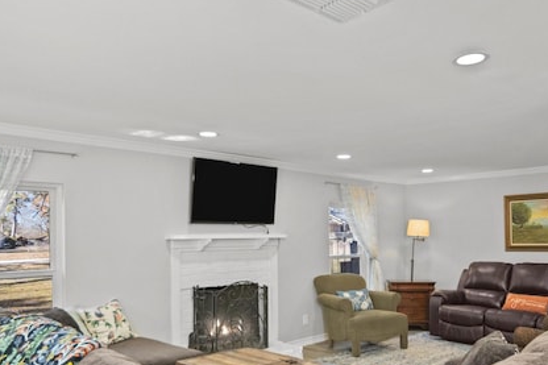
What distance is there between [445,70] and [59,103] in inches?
94.3

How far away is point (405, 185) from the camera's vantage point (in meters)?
7.80

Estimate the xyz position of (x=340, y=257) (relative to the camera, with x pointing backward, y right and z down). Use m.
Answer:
(-6.74, 0.93, 1.05)

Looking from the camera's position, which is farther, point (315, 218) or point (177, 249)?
point (315, 218)

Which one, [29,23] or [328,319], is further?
[328,319]

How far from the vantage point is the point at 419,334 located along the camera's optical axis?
6.49 meters

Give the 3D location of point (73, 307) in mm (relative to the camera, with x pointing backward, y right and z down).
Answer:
(-4200, -1695, 1064)

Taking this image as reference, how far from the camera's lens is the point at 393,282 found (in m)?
6.88

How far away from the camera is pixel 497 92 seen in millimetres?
2994

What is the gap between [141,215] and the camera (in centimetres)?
473

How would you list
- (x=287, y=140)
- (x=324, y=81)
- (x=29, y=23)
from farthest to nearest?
1. (x=287, y=140)
2. (x=324, y=81)
3. (x=29, y=23)

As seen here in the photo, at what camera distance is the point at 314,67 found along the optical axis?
8.54ft

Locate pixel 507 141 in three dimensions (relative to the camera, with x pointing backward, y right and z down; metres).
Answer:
(-4.57, 2.20, -0.38)

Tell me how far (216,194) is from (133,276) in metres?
1.19

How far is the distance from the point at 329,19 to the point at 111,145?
10.1ft

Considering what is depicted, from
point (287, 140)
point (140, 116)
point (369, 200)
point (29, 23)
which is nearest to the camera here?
point (29, 23)

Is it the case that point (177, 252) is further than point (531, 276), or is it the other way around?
point (531, 276)

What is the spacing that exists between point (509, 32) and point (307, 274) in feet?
14.7

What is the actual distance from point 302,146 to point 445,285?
382 cm

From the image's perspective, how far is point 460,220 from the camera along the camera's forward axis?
7129 millimetres

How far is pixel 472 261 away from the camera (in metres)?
6.93

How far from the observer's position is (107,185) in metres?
4.53

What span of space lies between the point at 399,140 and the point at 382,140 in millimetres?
160
